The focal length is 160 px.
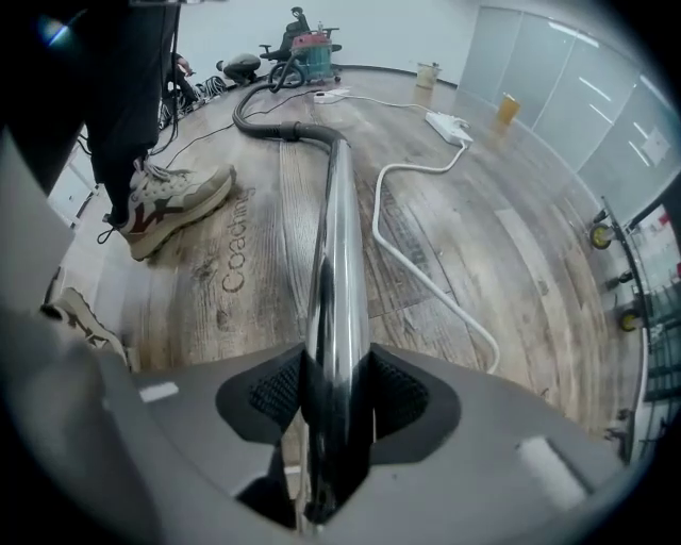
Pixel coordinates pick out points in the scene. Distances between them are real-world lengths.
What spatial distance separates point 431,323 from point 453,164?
38.0 centimetres

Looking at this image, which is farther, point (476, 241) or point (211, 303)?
point (476, 241)

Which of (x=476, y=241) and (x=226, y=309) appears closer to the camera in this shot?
(x=226, y=309)

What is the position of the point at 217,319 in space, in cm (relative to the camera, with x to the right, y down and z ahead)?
(-15.7, 6.9, 16.9)

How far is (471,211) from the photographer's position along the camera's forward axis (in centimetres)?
24.1

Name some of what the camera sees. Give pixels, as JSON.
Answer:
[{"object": "metal wand", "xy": [337, 245]}, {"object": "vacuum cleaner", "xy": [314, 48]}]

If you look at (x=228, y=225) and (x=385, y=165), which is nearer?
(x=228, y=225)

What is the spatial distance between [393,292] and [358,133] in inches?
16.65

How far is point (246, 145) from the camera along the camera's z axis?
1.192ft

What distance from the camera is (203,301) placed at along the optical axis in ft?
0.585

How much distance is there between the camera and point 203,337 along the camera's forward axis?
159mm

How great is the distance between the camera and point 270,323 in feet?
0.559

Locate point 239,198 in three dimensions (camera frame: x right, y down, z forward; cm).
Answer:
(-18.7, -12.4, 25.6)

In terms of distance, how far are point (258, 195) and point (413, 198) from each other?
10.76 inches

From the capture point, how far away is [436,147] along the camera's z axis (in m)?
0.338

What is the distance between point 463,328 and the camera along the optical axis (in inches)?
6.51

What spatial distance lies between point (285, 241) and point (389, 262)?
144mm

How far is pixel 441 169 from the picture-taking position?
0.284 metres
